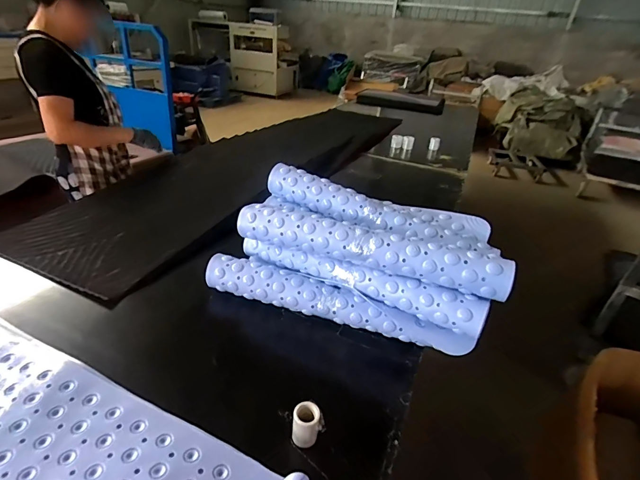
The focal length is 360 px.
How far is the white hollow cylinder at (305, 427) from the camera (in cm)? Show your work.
Edges: (308, 401), (306, 448)
True size ≈ 8.0 cm
Apparent size = √((308 − 306)² + (448 − 401)²) = 47 px
Depth = focal length × true size ÷ apparent size = 360 × 8.0 ÷ 47 = 61.3 cm
